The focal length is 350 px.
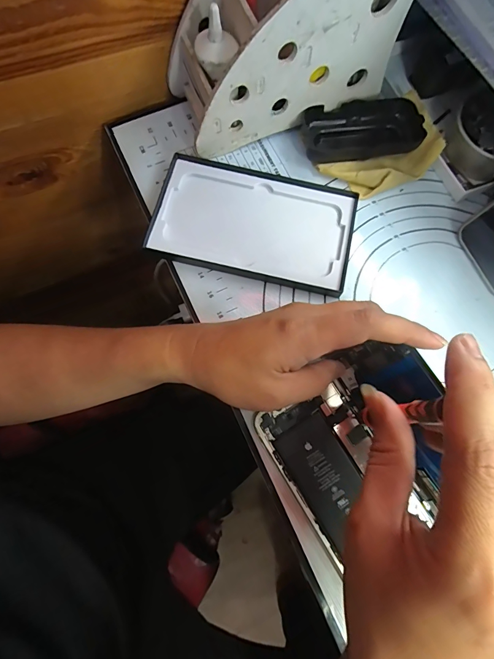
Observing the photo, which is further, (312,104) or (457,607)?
(312,104)

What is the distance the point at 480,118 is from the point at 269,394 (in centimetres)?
31.2

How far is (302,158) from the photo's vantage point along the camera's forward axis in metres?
0.332

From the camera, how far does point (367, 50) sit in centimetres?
27.6

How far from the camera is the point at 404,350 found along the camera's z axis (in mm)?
219

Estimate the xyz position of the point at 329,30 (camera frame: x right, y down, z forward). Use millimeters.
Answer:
(61, -218, 247)

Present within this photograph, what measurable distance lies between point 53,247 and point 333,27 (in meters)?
0.404

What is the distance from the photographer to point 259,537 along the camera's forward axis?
35.47 inches

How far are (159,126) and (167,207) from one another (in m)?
0.088

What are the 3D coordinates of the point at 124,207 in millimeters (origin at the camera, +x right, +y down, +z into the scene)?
(-157, -157, 452)

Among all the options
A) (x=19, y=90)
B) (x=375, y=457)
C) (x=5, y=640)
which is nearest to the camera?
(x=375, y=457)

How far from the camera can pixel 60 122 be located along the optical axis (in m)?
0.319

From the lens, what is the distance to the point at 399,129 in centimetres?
32.5

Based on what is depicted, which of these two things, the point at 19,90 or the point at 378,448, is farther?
the point at 19,90

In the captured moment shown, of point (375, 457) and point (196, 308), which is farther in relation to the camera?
point (196, 308)

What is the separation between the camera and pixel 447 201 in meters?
0.318

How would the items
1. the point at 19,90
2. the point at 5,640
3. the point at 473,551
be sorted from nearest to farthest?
the point at 473,551 < the point at 5,640 < the point at 19,90

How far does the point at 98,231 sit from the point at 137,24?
0.854ft

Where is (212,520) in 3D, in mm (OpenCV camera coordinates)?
(-54, 300, 567)

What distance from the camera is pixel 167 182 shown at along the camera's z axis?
30.9 cm

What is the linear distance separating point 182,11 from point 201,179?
0.404 ft

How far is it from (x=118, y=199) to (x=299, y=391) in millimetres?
345

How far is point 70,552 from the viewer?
11.51 inches
